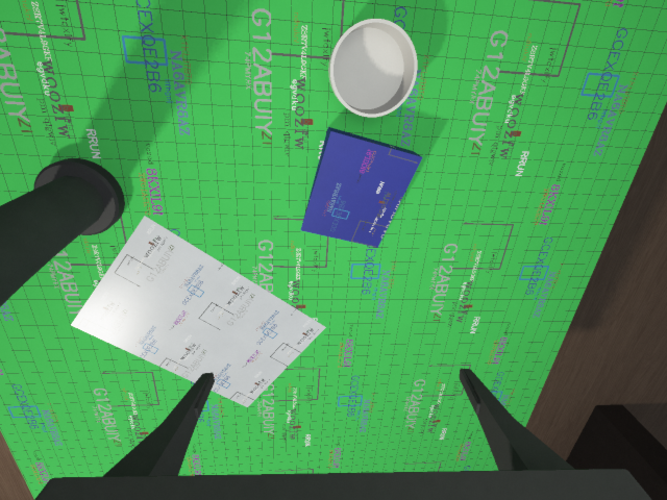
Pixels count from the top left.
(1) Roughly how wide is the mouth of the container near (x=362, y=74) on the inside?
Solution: 84 millimetres
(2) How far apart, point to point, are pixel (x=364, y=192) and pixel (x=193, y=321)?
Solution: 311 millimetres
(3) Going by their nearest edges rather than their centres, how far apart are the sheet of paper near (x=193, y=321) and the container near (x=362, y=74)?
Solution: 259 millimetres
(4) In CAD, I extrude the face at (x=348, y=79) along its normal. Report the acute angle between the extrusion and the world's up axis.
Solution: 0°
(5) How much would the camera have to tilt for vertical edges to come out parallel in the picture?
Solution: 63°
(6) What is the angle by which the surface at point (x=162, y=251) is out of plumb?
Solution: 90°
